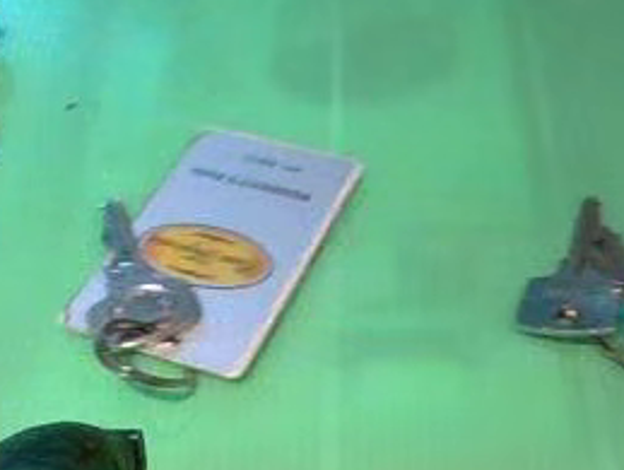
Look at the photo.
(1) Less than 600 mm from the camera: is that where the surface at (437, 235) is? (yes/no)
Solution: yes
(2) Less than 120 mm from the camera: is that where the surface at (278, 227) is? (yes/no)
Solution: no
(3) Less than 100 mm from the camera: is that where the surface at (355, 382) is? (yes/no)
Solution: no
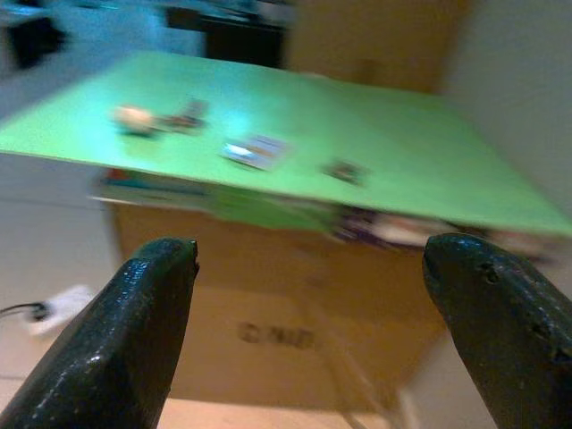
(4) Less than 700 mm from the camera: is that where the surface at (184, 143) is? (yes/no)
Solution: yes
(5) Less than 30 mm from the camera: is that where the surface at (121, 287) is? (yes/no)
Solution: no
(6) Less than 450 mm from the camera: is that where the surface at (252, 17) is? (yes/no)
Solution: no
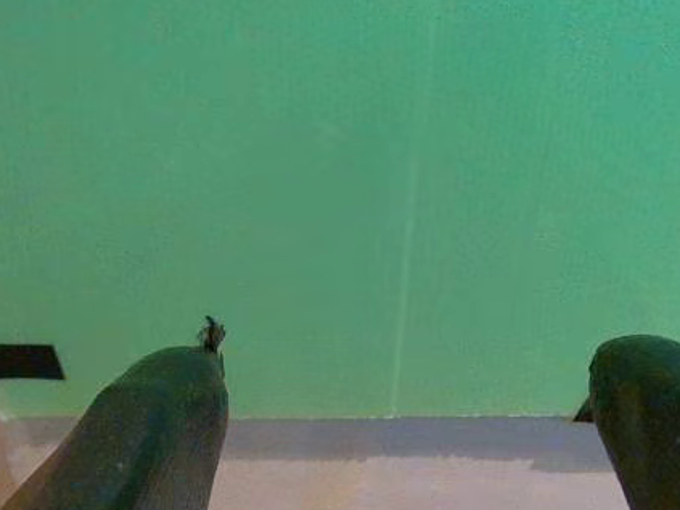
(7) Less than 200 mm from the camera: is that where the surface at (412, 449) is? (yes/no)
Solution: no
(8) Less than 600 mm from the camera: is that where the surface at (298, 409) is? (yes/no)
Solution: yes
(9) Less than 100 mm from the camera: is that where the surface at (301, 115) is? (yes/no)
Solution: no
